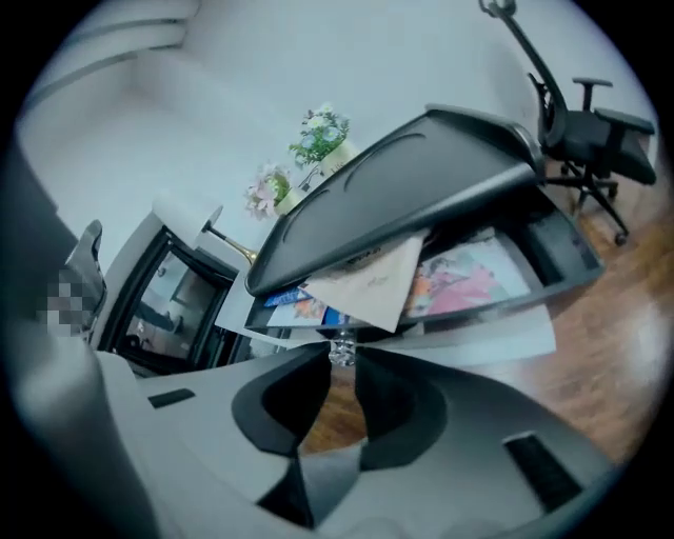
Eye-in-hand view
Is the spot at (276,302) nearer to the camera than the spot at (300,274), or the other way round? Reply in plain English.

The spot at (300,274) is closer.

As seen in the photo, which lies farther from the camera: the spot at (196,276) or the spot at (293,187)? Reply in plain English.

The spot at (196,276) is further away.

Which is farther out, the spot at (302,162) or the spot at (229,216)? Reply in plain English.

The spot at (229,216) is deeper.

